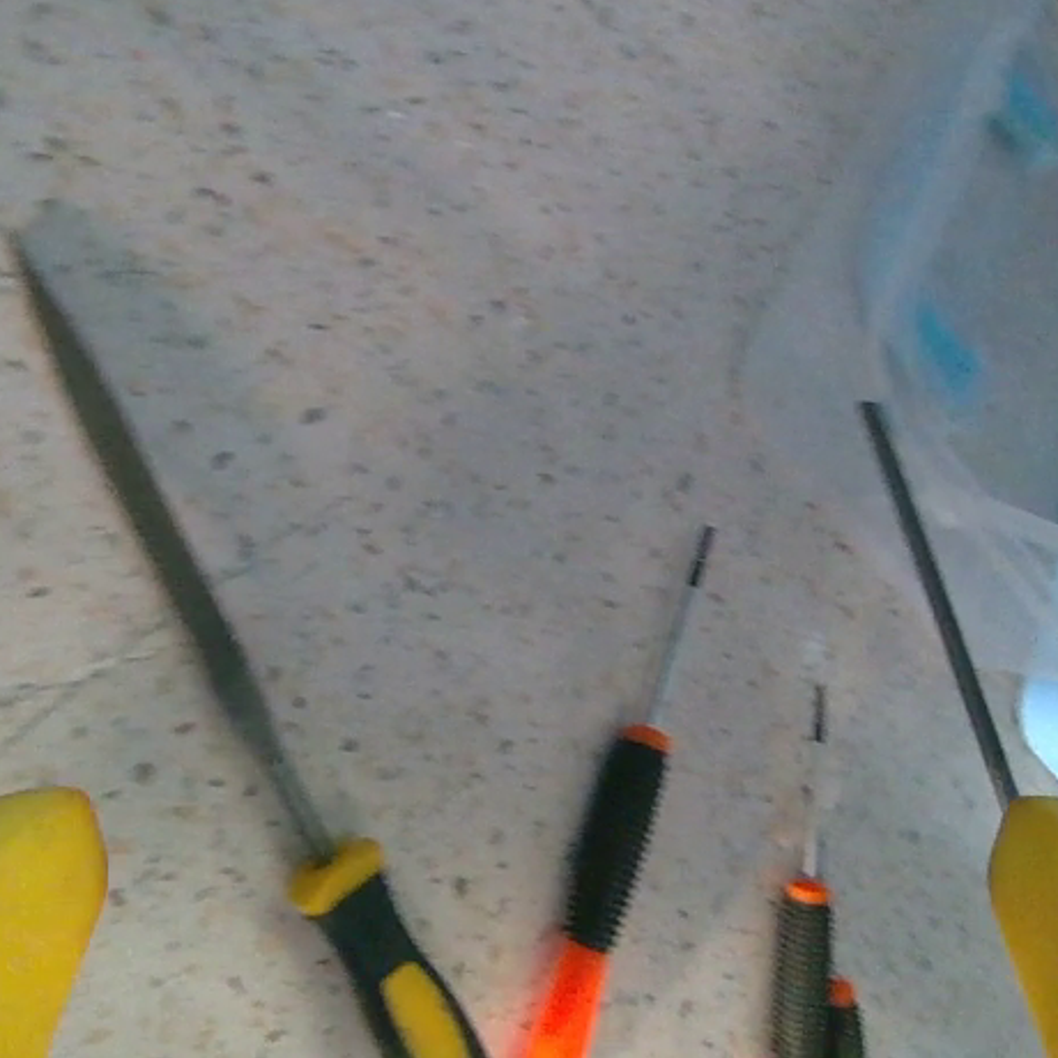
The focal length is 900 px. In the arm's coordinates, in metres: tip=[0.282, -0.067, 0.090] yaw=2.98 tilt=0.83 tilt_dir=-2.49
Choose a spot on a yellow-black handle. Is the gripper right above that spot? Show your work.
Yellow-black handle: at (422, 1026)
Where the gripper would land: (280, 743)
Gap right in the picture ~ 0.022 m
Gap up in the picture ~ -0.048 m
Picture right, in the arm's axes = (cos(yaw), sin(yaw)) = (cos(2.98), sin(2.98)) = (-0.987, 0.161)
Picture up, in the arm's axes = (-sin(yaw), cos(yaw)) = (-0.161, -0.987)
Move = gap right * picture right + gap up * picture up = 0.022 * (-0.987, 0.161) + (-0.048) * (-0.161, -0.987) = (-0.014, 0.051) m
Goal = tip + move = (0.282, -0.067) + (-0.014, 0.051) = (0.268, -0.016) m
Distance to move = sqrt((-0.014)**2 + 0.051**2) = 0.053 m
Lined up (within 0.02 m)? 0.053 >= 0.02, so no
